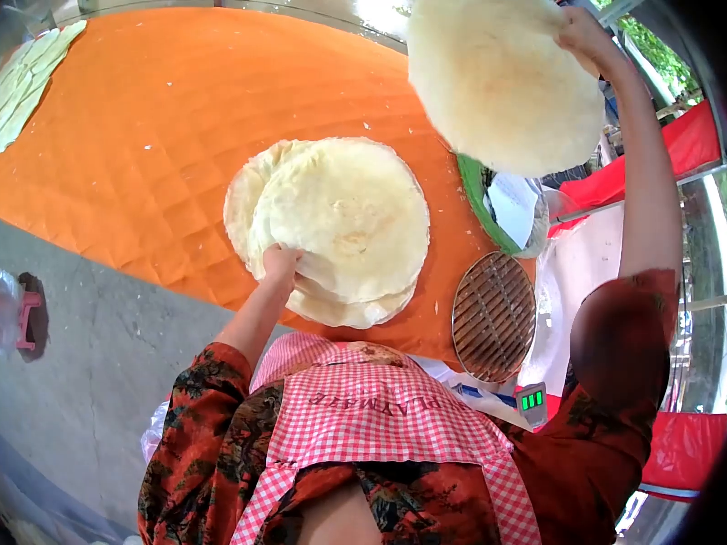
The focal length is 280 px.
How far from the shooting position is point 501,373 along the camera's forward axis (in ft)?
2.54

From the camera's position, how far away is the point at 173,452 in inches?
7.30

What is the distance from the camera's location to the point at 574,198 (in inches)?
57.78

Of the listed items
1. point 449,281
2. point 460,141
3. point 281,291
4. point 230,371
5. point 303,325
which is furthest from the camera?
point 449,281

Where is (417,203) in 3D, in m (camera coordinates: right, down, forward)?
(0.139, -0.176, 0.691)

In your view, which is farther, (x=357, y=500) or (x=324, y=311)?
(x=324, y=311)

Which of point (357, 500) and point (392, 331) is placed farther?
point (392, 331)

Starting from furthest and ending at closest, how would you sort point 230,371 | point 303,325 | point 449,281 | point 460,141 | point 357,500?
point 449,281, point 303,325, point 460,141, point 230,371, point 357,500

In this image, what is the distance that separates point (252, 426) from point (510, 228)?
2.897ft

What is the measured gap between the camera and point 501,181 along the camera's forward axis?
830mm

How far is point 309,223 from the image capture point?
22.76 inches

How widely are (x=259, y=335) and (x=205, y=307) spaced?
966 mm

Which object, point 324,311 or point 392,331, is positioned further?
point 392,331

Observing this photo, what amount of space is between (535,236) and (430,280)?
1.672 feet

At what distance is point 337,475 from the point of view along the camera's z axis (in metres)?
0.17

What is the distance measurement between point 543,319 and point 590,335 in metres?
2.13

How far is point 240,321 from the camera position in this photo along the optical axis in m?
0.39

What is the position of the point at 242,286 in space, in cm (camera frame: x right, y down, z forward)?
(-24.6, 2.8, 53.3)

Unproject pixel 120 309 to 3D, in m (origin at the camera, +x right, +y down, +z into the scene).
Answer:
(-1.205, 0.188, 0.994)

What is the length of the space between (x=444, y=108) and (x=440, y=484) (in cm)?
57.3

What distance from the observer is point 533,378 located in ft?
5.99

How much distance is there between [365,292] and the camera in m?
0.58

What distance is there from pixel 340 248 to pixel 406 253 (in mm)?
161
